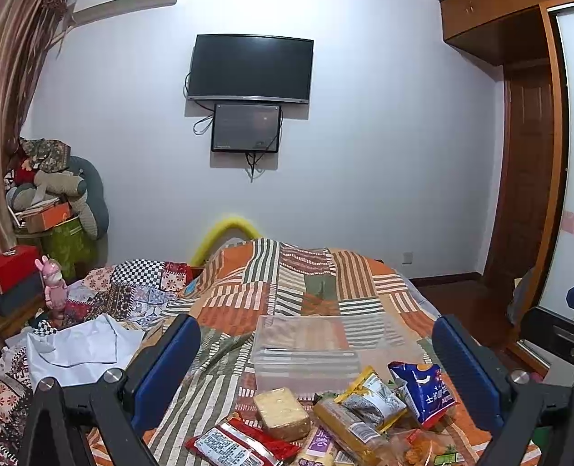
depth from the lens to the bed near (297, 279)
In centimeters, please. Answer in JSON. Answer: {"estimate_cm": 83.5}
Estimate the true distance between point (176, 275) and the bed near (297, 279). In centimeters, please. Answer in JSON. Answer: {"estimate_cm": 55.7}
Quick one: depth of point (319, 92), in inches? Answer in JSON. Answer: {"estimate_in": 62.5}
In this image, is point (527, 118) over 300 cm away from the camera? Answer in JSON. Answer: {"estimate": false}
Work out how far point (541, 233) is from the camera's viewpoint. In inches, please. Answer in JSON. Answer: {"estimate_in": 55.5}
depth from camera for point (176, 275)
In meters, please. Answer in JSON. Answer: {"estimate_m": 1.090}
